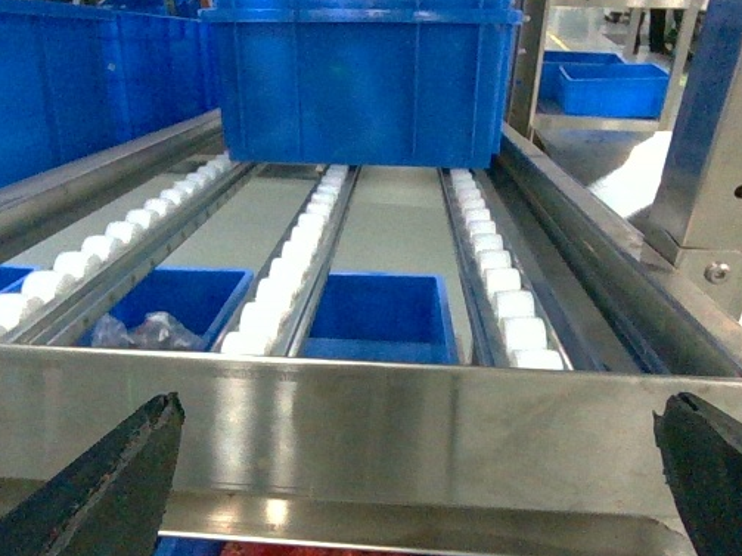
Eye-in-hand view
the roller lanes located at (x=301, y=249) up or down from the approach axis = down
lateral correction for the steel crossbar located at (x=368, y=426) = 0.3in to the left
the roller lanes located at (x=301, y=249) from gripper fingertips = 14.2in
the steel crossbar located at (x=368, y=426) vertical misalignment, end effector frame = 4.1in down
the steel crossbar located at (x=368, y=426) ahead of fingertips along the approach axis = 4.0in
